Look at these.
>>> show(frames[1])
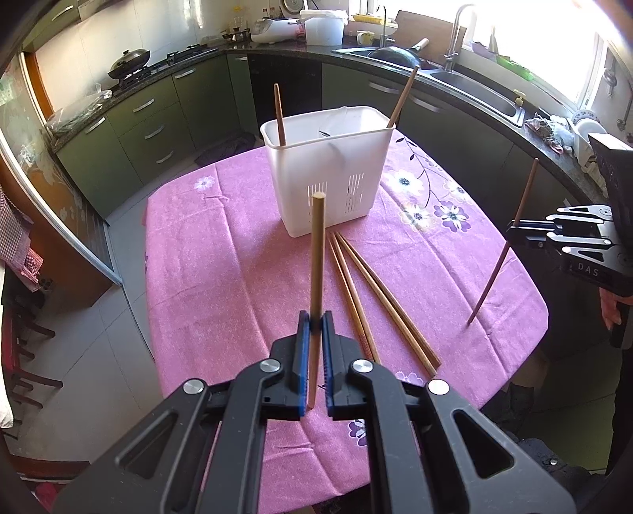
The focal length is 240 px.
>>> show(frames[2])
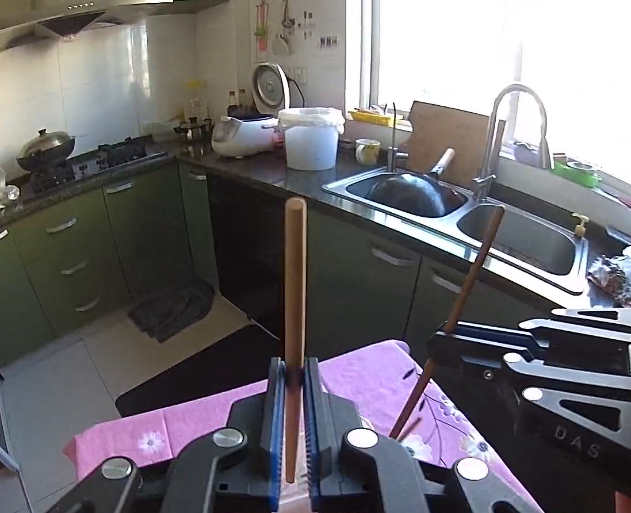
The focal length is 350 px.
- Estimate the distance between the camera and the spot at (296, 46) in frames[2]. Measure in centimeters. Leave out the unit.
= 155.5
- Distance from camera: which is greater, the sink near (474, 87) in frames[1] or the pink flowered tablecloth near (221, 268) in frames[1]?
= sink
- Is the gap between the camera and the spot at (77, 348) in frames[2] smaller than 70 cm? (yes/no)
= No.
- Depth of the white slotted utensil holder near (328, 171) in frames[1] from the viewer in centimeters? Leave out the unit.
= 26.0
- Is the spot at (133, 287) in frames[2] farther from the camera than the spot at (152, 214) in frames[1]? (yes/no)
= Yes.
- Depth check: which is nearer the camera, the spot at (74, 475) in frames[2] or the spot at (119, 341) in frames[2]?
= spot at (74, 475) in frames[2]
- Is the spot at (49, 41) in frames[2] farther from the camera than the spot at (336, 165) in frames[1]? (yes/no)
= Yes.
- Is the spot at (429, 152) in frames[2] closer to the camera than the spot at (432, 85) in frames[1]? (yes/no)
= No.
